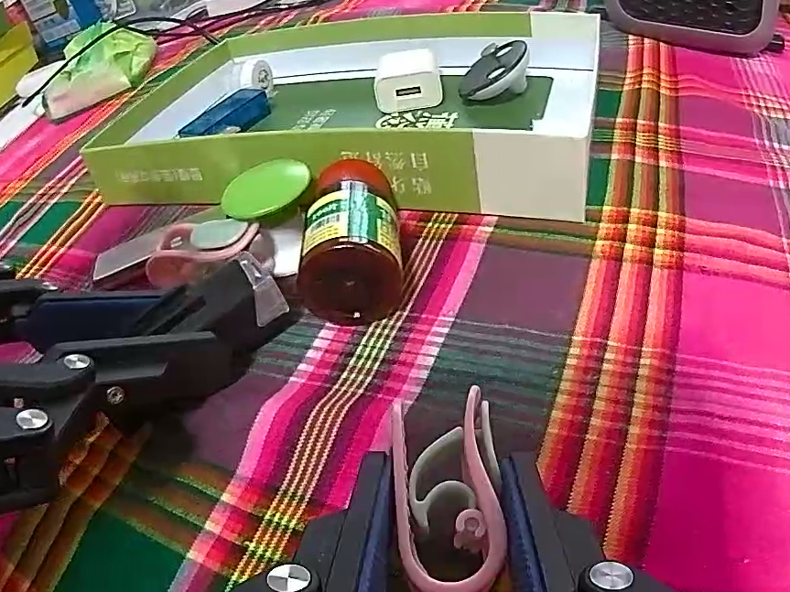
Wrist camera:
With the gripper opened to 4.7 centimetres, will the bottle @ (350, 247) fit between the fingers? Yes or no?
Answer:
Yes.
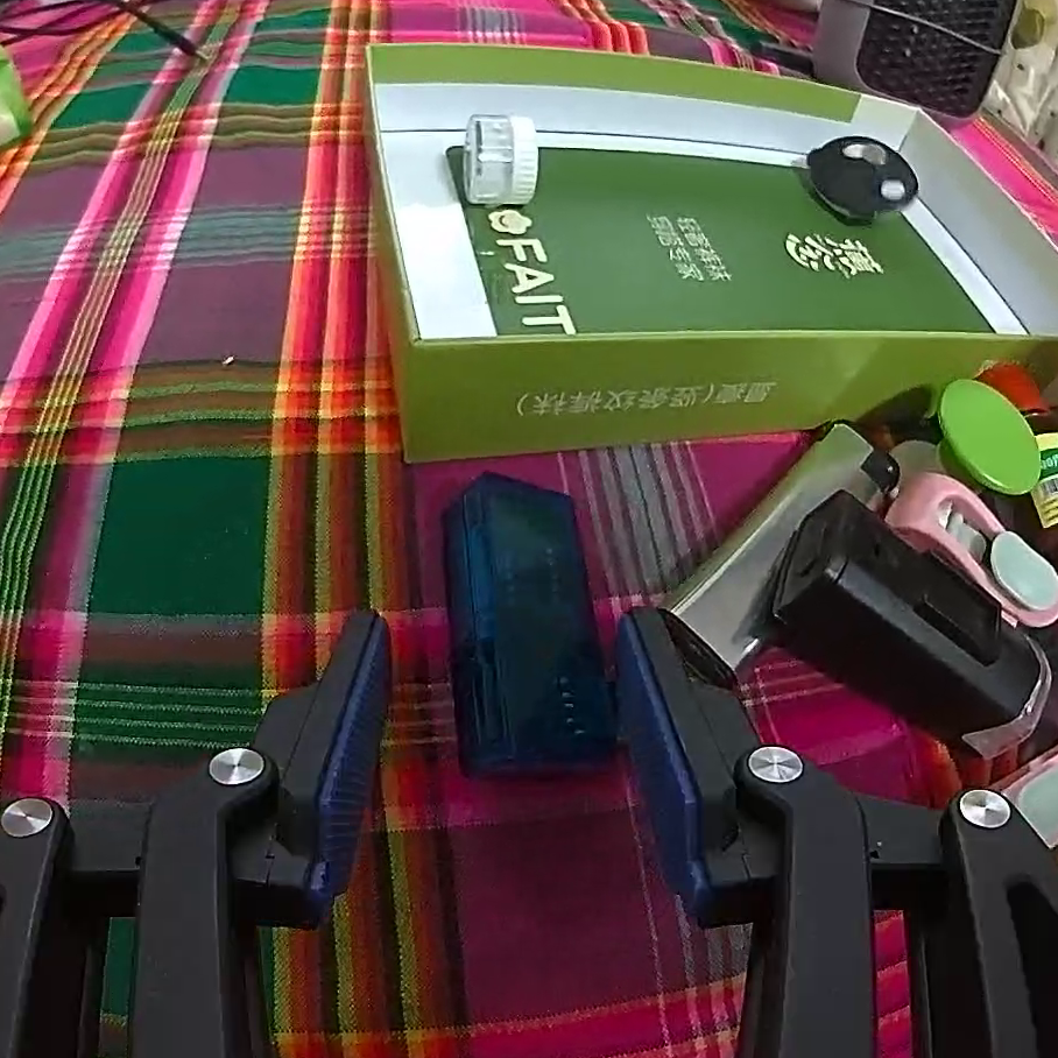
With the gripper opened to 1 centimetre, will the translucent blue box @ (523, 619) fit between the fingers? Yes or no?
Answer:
No.
